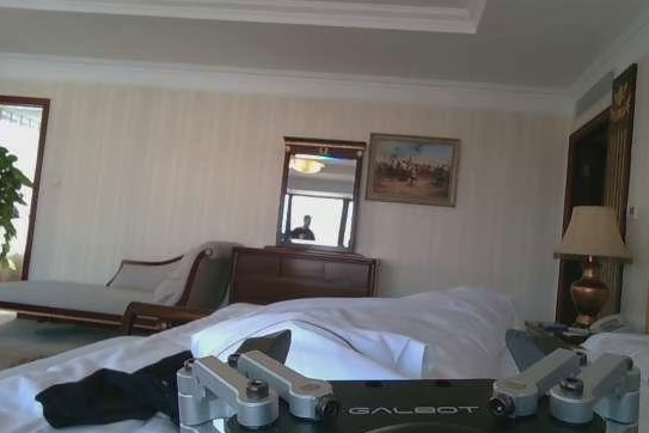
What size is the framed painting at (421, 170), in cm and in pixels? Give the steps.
Physical size ≈ 78.4 cm
Edges: (369, 166), (457, 173)
Size in pixels = √((457 - 369)² + (173 - 166)²) = 88 px
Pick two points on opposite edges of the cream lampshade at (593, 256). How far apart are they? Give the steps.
Physical size ≈ 56.6 cm
Edges: (579, 207), (606, 300)
Size in pixels = √((606 - 579)² + (300 - 207)²) = 97 px
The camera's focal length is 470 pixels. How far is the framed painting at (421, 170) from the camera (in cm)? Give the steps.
Depth = focal length · physical size / size in pixels = 470 · 78.4 / 88 = 418.7 cm
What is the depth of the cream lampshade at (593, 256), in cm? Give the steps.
Depth = focal length · physical size / size in pixels = 470 · 56.6 / 97 = 274.2 cm
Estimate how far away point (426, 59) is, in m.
3.73
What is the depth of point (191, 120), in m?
4.36
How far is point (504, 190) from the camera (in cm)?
413.9
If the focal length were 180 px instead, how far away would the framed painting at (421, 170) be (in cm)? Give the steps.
Depth = focal length · physical size / size in pixels = 180 · 78.4 / 88 = 160.4 cm
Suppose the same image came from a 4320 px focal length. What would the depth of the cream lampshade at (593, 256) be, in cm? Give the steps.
Depth = focal length · physical size / size in pixels = 4320 · 56.6 / 97 = 2520.7 cm
